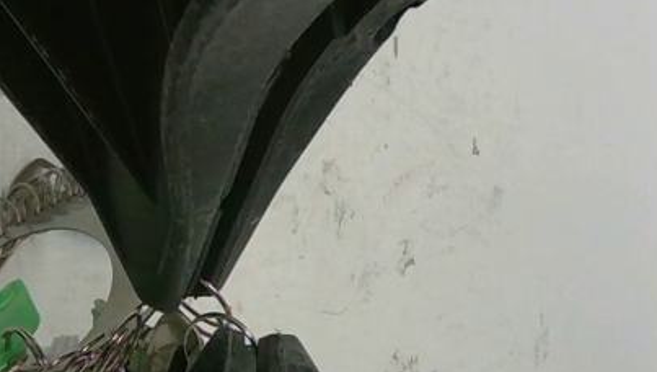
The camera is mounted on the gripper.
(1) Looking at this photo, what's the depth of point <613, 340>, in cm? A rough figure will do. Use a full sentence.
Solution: Point <613, 340> appears at a camera distance of 59 cm.
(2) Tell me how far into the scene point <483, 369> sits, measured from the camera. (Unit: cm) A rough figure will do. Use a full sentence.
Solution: The range from the camera to point <483, 369> is 47 cm.
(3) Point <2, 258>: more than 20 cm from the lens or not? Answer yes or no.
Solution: Yes
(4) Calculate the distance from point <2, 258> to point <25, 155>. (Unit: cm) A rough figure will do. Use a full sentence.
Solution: As the crow flies, point <2, 258> to point <25, 155> is 4 cm.
